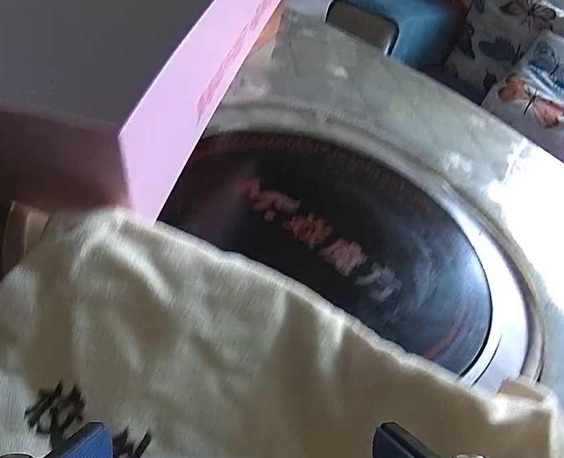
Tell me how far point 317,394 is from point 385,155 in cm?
25.4

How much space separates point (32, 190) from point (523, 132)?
144.6cm

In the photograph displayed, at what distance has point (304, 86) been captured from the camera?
454 mm

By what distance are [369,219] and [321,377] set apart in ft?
0.520

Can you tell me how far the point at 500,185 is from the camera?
15.96 inches

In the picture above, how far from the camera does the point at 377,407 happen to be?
0.172 meters

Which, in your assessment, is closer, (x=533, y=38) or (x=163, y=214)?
(x=163, y=214)

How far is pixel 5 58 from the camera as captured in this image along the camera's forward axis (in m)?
0.315

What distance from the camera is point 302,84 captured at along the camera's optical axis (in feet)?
1.498

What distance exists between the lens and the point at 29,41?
12.86 inches

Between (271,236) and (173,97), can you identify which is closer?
(173,97)

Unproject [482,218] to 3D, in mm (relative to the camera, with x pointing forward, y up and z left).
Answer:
(355, 11, -148)

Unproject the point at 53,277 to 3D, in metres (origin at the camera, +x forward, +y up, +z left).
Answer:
(0.176, -0.016, 0.085)

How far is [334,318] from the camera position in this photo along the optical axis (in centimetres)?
19.0

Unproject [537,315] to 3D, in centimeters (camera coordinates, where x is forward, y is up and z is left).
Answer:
(28.7, -4.8, -16.2)

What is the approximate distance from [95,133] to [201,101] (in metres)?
0.100

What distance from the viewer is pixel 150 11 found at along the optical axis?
13.89 inches

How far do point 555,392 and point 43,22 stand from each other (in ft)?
1.402

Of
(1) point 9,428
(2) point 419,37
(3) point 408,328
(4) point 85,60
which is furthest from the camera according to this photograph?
(2) point 419,37

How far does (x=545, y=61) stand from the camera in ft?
4.793

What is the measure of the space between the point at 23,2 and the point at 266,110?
0.739ft

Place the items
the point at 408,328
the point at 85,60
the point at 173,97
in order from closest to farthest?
the point at 173,97 → the point at 408,328 → the point at 85,60

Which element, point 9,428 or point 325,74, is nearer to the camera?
point 9,428
